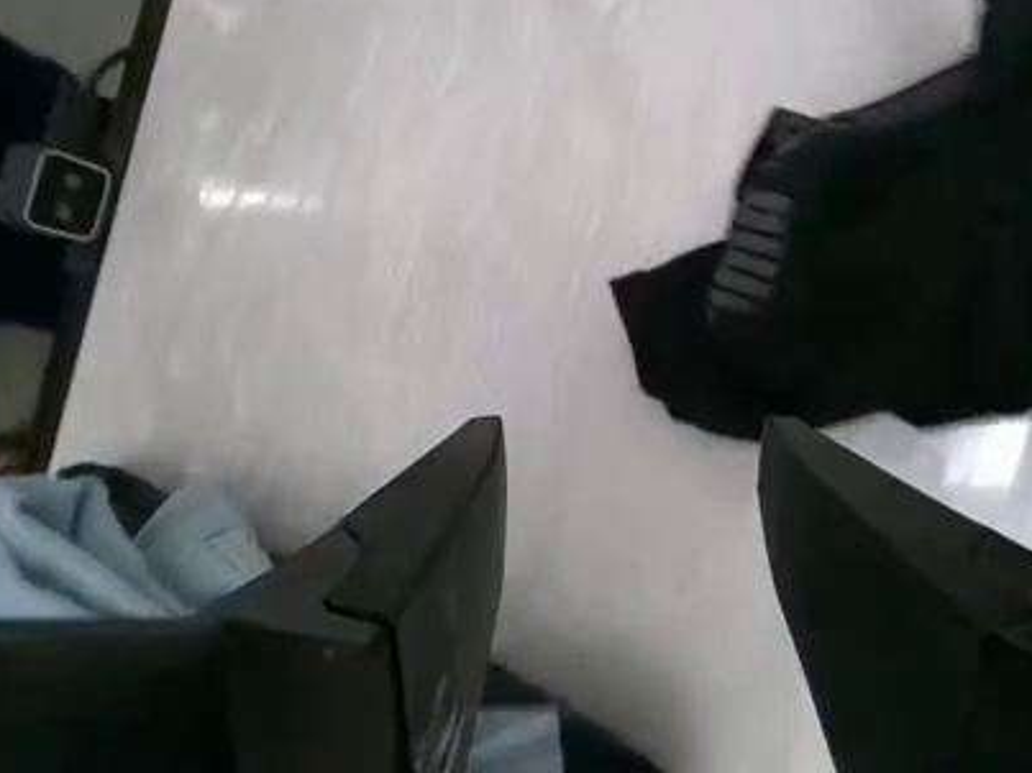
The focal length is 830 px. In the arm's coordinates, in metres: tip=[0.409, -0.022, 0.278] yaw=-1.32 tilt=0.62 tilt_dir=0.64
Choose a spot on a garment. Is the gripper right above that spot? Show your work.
Garment: pixel (1010, 211)
Going straight down, the gripper lands at: (736, 485)
Gap right in the picture ≈ 0.104 m
Gap up in the picture ≈ 0.096 m
Picture right, in the arm's axes = (cos(yaw), sin(yaw)) = (cos(-1.32), sin(-1.32)) = (0.248, -0.969)
Picture up, in the arm's axes = (-sin(yaw), cos(yaw)) = (0.969, 0.248)
Move = gap right * picture right + gap up * picture up = 0.104 * (0.248, -0.969) + 0.096 * (0.969, 0.248) = (0.119, -0.077) m
New position = tip + move = (0.409, -0.022) + (0.119, -0.077) = (0.528, -0.099) m
Length of the move = sqrt(0.119^2 + (-0.077)^2) = 0.142 m
Lined up (within 0.02 m)? 0.142 >= 0.02, so no
